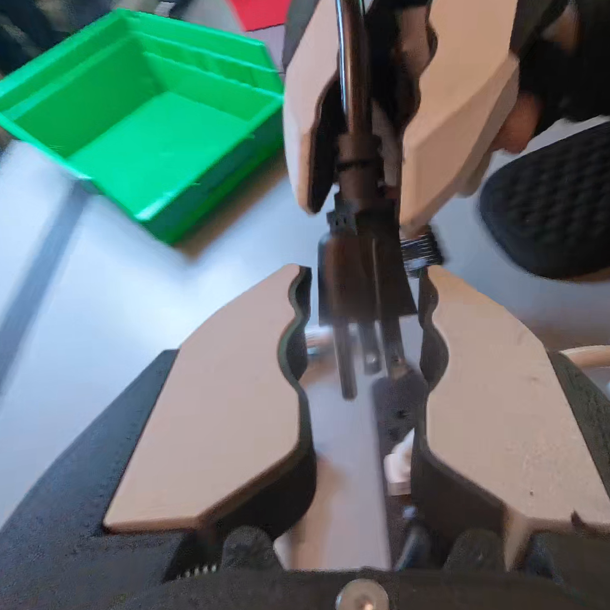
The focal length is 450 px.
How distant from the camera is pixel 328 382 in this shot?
1.099ft

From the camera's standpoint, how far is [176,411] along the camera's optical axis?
0.083m

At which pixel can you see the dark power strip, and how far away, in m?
[401,403], 0.280 m

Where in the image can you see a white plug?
(398,459)

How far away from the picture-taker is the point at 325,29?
14.9cm

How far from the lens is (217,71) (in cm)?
54.2

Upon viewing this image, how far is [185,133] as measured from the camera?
1.942 feet

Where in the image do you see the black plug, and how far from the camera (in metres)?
[361,276], 0.119 metres

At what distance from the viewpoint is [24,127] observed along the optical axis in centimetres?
59.2

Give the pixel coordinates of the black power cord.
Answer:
[346, 10]

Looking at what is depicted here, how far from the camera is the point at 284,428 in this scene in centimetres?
7.7

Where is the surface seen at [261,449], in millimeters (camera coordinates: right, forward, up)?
(-6, 74, -23)

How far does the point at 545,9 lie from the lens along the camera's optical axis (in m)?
0.116

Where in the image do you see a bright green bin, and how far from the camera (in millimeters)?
[138,120], 644 millimeters

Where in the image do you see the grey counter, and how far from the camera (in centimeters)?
(132, 311), 44.7 centimeters

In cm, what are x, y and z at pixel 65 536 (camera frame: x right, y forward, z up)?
(-3.1, 6.6, -3.1)
